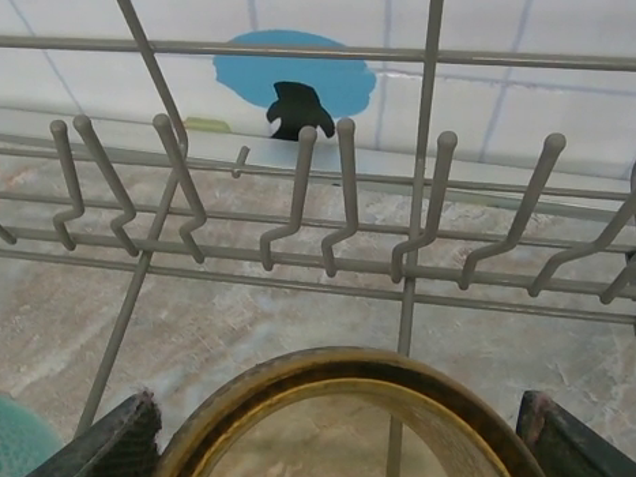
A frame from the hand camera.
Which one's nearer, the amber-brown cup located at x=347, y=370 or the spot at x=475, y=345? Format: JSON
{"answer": "amber-brown cup located at x=347, y=370"}

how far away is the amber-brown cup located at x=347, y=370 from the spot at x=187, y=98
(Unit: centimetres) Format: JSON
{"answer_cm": 26.8}

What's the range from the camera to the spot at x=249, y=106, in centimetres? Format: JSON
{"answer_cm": 31.3}

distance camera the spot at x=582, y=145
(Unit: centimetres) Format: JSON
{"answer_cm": 26.9}

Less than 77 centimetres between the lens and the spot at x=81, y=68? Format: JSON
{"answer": true}

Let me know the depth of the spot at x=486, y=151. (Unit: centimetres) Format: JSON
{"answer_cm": 28.9}

